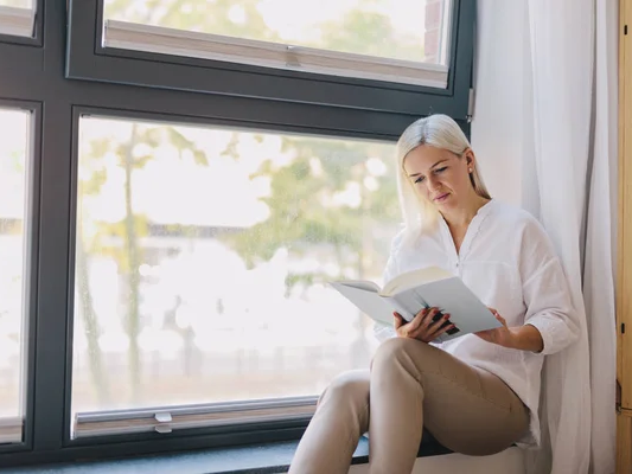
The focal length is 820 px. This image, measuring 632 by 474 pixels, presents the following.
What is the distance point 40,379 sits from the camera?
85.3 inches

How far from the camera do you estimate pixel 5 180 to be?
2183 millimetres

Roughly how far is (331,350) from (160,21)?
1143 millimetres

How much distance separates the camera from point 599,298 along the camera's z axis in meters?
2.35

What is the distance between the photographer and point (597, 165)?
2.39 metres

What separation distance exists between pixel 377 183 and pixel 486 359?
2.44 ft

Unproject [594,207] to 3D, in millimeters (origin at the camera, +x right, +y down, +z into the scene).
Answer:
(819, -85, 2394)

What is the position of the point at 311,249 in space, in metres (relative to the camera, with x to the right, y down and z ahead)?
(-0.02, 0.04, 2.59)

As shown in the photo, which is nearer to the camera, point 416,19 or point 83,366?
point 83,366

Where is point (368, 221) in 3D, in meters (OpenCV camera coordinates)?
(0.17, -0.05, 2.71)

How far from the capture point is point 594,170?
240cm

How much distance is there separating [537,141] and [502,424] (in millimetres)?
849

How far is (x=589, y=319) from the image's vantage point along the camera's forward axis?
238 centimetres

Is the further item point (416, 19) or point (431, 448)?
point (416, 19)

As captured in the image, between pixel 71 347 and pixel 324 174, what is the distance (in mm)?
938

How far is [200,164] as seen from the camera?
2428mm

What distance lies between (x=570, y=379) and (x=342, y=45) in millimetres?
1230

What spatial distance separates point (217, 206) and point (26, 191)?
1.79ft

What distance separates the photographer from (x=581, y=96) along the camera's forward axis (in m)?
2.43

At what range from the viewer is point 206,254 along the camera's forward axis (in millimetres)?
2431
